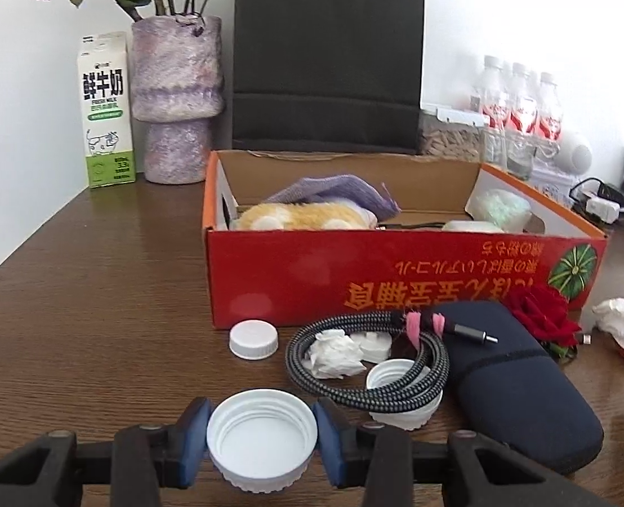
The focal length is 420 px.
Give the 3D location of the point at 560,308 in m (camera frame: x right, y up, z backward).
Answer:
(0.175, -0.033, -0.257)

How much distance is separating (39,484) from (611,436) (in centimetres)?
28.2

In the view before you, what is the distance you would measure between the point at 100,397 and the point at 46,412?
0.033m

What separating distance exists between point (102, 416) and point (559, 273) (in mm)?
336

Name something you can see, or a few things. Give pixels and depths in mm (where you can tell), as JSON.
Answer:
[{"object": "dark zip case", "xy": [515, 383], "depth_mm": 196}, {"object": "black paper bag", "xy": [326, 57], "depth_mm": 518}, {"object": "red rose", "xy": [540, 310], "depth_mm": 256}, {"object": "red cardboard box", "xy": [380, 276], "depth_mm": 267}, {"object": "coiled braided cable", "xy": [377, 396]}, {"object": "white bottle cap", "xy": [263, 437], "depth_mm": 126}]

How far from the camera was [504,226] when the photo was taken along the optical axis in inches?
14.92

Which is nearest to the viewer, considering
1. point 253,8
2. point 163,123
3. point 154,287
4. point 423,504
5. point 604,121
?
point 423,504

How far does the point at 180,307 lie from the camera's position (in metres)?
0.290

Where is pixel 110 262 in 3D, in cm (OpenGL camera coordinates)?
(-18.0, -0.5, -34.7)

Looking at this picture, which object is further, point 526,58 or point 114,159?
point 526,58

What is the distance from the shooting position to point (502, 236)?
26.9cm

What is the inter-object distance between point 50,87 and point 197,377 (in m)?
0.626

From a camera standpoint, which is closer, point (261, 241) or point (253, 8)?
point (261, 241)

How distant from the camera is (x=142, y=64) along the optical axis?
48.9 cm

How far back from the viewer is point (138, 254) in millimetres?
363

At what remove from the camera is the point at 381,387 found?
197mm

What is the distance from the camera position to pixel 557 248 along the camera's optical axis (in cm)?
28.5

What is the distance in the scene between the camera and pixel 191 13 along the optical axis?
0.470 meters
